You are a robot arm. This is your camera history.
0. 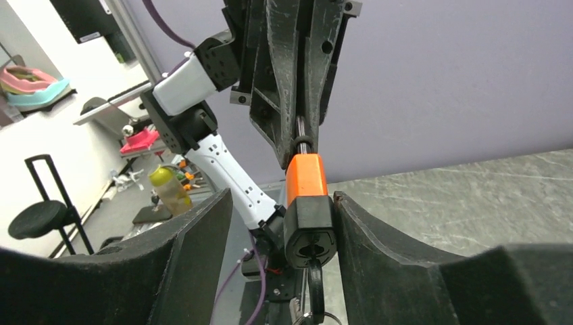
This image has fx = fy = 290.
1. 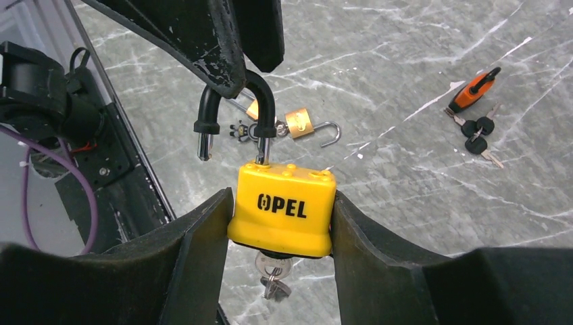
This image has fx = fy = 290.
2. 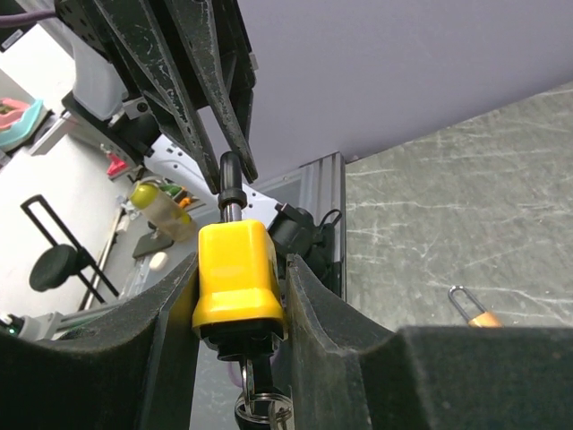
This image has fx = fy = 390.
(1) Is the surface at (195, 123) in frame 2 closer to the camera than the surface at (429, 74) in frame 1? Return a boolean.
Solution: true
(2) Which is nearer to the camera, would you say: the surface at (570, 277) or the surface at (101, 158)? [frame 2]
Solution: the surface at (570, 277)
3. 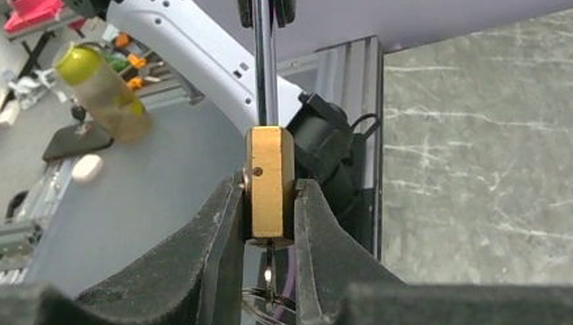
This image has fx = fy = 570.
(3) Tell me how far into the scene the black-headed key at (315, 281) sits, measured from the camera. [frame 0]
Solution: 0.11 m
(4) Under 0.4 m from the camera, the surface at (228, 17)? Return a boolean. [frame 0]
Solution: true
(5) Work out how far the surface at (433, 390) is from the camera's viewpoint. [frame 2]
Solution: 0.03 m
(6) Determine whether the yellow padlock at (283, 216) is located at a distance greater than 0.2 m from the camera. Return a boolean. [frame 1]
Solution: false
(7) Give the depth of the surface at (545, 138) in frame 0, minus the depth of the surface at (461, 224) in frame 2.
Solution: 0.17 m
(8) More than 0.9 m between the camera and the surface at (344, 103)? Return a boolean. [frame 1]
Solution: false
